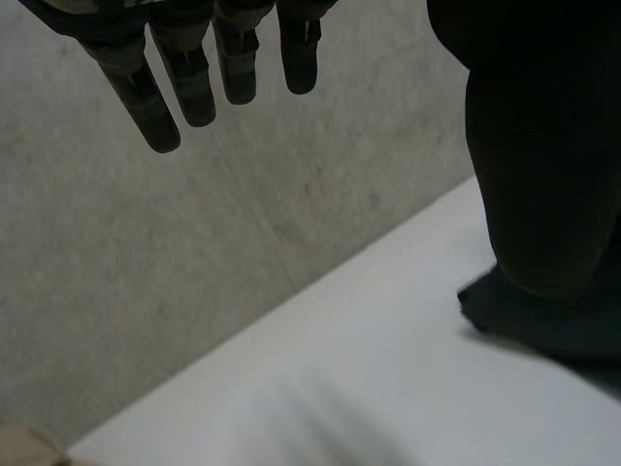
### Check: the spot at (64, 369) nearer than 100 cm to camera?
Yes

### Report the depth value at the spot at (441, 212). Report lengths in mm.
The camera is 687 mm from the spot at (441, 212).

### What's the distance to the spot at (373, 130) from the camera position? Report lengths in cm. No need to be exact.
The camera is 73 cm from the spot at (373, 130).

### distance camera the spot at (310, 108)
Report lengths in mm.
About 676 mm.

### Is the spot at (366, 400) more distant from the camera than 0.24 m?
Yes

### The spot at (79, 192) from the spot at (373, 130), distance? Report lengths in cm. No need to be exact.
approx 51 cm

